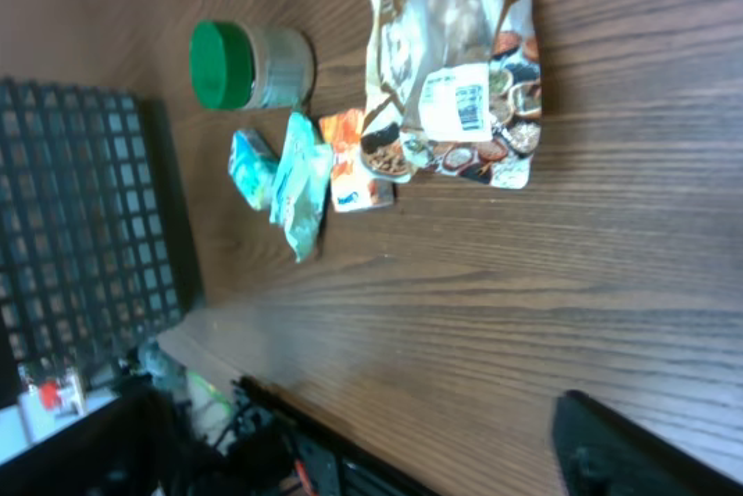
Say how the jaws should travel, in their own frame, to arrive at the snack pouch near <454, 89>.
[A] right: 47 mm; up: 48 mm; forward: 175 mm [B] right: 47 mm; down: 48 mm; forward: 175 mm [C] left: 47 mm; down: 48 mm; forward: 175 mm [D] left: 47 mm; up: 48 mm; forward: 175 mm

[A]

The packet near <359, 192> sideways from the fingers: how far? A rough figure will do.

Left: 5 mm

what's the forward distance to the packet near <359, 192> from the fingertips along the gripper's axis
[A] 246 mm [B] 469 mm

[A]

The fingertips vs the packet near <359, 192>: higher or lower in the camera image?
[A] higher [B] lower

[B]

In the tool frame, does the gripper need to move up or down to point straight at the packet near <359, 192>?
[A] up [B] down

[B]

